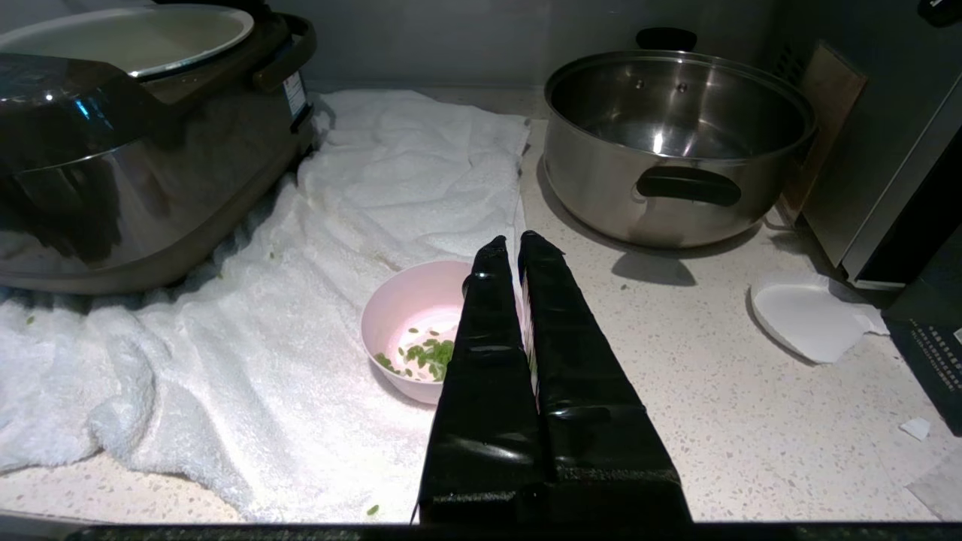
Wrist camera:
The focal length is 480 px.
**Question:** In the real world, how wide is the pot seen at (679, 128)? Round it. Tell me briefly.
**Answer:** For the pot seen at (679, 128), the width is 0.22 m.

